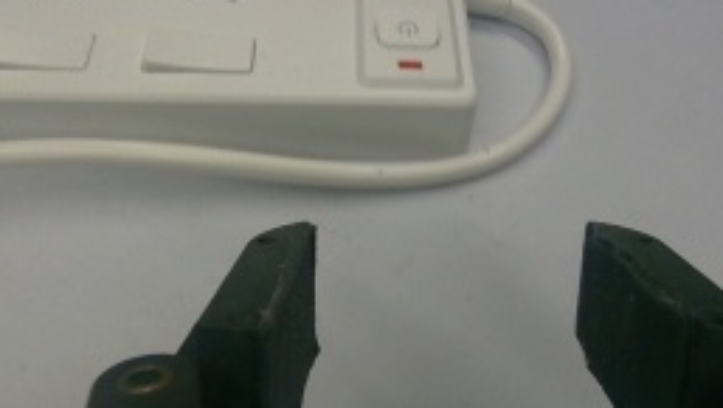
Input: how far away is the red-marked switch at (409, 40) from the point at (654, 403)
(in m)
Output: 0.125 m
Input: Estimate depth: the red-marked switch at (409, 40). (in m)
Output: 0.175 m
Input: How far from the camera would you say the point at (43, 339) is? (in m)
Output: 0.151 m
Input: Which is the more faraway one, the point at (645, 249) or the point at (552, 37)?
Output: The point at (552, 37)
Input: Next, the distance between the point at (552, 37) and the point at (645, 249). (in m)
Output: 0.134 m
